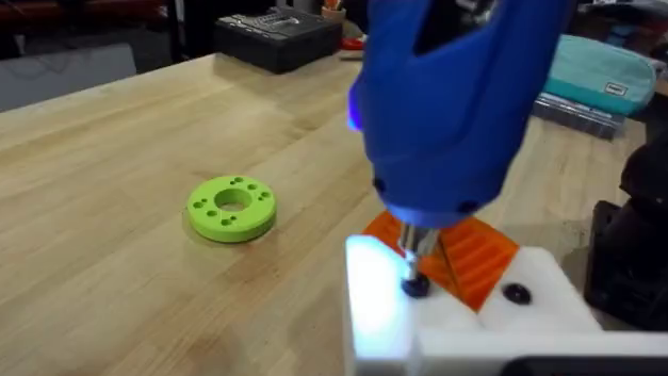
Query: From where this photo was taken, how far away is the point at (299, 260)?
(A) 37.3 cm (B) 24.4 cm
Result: A
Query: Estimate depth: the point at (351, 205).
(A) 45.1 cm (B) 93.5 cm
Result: A
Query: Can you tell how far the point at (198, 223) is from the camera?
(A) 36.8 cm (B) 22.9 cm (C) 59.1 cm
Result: A
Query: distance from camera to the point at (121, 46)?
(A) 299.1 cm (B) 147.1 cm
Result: B
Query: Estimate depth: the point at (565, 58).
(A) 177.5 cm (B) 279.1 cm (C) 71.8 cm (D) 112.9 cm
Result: C
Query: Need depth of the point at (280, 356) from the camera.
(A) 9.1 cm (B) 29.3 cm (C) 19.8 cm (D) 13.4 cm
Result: B
